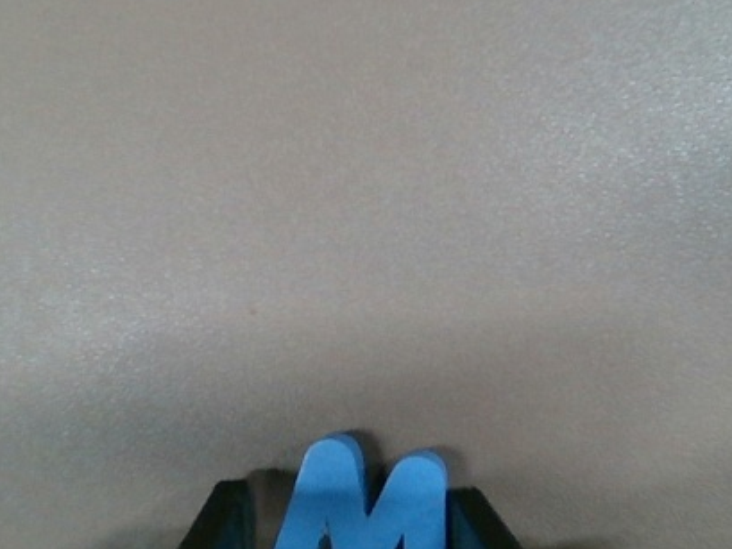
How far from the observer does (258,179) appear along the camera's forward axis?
0.163 m

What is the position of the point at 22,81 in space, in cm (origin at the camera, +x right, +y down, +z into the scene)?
(-8.6, -4.8, 17.4)

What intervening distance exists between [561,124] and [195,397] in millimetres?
105

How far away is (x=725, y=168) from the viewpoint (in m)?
0.143

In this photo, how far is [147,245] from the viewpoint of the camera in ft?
0.551

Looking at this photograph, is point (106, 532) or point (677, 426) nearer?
point (677, 426)

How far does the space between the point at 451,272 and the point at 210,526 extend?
0.072 meters

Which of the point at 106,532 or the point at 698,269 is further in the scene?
the point at 106,532

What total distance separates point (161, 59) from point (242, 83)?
0.070 feet

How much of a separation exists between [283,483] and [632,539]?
0.256 ft

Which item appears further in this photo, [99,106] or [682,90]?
[99,106]

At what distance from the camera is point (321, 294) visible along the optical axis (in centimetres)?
16.0

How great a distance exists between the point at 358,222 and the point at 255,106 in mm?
37

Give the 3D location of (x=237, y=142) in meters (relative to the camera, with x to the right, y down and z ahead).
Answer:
(-0.030, -0.031, 0.164)

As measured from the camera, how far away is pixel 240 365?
0.536 feet

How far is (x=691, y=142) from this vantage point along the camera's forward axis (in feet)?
0.473

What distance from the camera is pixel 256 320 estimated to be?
0.163 meters

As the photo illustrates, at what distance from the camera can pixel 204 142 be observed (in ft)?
0.542

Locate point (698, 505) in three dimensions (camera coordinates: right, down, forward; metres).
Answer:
(0.071, 0.049, 0.144)

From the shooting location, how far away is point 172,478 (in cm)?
16.7

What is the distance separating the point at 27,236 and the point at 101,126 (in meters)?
0.033
